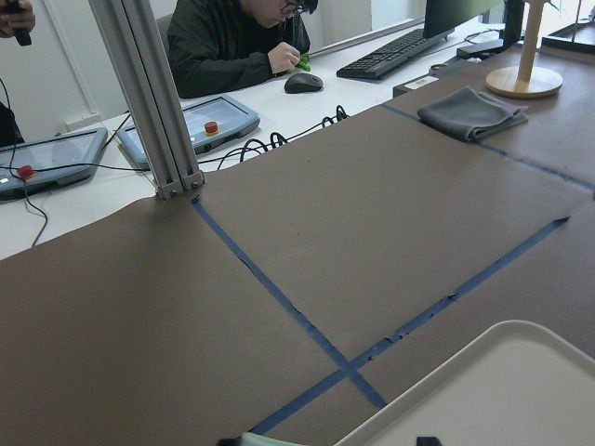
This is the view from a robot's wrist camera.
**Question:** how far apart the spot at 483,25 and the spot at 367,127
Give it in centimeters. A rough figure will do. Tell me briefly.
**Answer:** That's roughly 98 cm.

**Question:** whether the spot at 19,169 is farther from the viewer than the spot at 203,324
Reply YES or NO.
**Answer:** YES

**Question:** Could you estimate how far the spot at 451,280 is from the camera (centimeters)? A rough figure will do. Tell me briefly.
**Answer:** Roughly 44 cm.

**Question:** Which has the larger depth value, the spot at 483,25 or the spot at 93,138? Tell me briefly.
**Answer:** The spot at 483,25 is the farther one.

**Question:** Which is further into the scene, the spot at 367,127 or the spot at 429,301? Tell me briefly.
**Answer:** The spot at 367,127.

